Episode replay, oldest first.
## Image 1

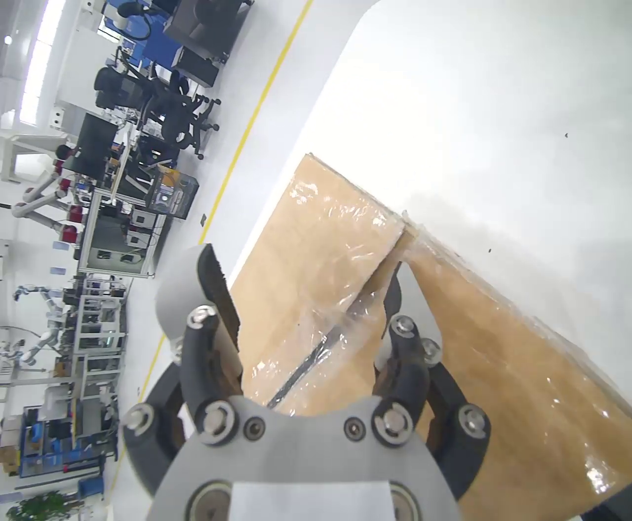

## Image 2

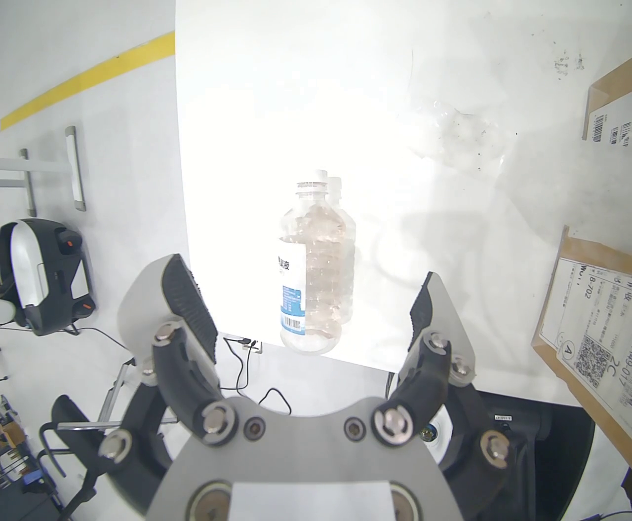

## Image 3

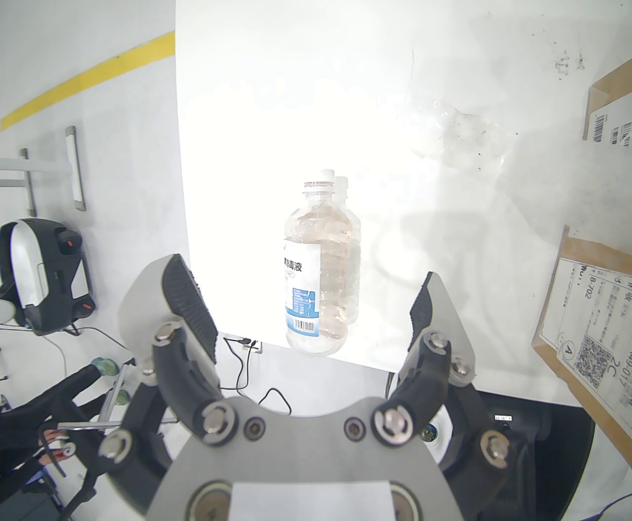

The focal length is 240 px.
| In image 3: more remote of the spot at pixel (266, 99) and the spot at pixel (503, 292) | The spot at pixel (266, 99) |
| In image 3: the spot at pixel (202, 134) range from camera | 0.29 m |
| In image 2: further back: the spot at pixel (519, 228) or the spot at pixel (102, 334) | The spot at pixel (102, 334) |
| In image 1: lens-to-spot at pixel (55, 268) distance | 4.37 m |
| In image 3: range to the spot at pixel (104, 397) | 1.39 m |
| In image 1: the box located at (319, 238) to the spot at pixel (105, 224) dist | 4.00 m |
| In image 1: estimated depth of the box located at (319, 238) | 0.17 m |
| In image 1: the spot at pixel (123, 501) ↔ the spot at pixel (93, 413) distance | 1.48 m |
